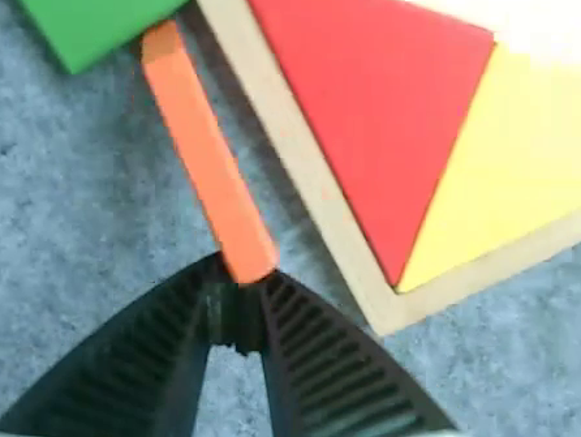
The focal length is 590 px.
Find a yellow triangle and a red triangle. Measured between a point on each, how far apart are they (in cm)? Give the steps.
Yellow triangle: at (555, 137), depth: about 14.4 cm
Red triangle: at (382, 72), depth: about 14.2 cm
Offset across the image: about 4.6 cm
Depth offset = 14.4 - 14.2 = 0.2 cm
Straight-line distance = sqrt(offset across the image^2 + depth offset^2) = sqrt(4.6^2 + 0.2^2) = 4.6 cm
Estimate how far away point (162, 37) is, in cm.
13.2
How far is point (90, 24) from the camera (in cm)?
13.7
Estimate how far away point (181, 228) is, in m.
0.159
